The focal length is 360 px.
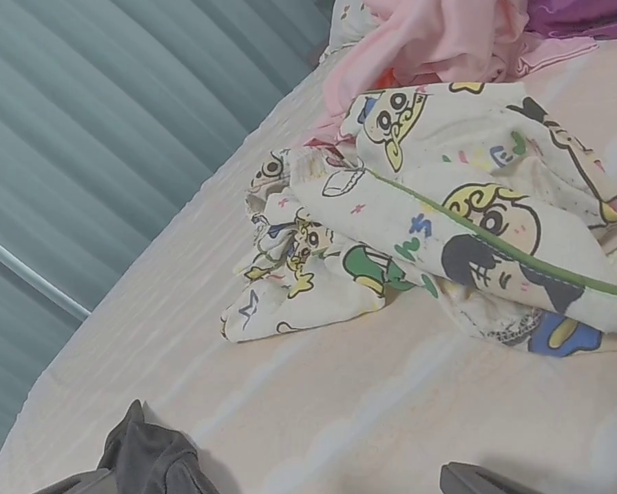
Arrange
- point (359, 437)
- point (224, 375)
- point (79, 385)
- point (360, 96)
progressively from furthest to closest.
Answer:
point (79, 385) → point (224, 375) → point (360, 96) → point (359, 437)

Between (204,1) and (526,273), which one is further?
(204,1)

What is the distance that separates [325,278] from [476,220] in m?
0.11

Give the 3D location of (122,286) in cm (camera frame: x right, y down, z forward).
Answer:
(-51.8, 10.3, 91.1)

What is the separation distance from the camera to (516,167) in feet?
0.44

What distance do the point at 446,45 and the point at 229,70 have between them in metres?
1.29

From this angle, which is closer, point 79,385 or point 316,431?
point 316,431

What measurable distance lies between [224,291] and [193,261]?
198 mm

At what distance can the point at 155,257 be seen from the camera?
0.82m

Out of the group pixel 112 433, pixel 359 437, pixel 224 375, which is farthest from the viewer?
pixel 112 433

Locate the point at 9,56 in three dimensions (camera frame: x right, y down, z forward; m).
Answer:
(-1.082, -0.760, 0.998)

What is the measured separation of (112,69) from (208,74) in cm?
36.3

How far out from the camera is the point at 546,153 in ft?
0.40

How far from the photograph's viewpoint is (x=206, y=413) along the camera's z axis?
22.2 centimetres

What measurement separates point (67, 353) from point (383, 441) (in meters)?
1.13

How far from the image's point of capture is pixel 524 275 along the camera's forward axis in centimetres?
9.6

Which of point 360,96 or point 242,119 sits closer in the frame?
point 360,96

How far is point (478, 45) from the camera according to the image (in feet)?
0.73

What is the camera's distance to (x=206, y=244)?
0.54m

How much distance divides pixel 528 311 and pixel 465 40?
0.653ft

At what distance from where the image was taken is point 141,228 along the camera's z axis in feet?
4.54

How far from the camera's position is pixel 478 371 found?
0.13 meters

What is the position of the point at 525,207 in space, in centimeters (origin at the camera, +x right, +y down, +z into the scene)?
(7.3, -1.5, 11.2)
